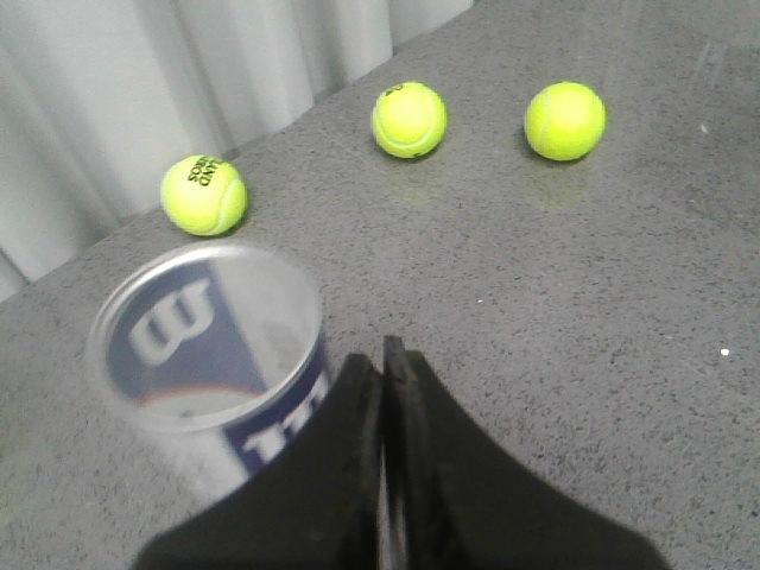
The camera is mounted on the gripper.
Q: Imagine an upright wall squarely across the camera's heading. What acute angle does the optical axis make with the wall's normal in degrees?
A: 52
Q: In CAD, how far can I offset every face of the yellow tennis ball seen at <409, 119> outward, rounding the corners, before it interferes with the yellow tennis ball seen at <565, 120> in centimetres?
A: 7
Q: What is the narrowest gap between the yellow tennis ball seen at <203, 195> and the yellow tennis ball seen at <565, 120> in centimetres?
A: 25
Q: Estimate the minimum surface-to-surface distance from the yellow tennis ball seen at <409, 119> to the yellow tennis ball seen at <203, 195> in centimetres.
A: 13
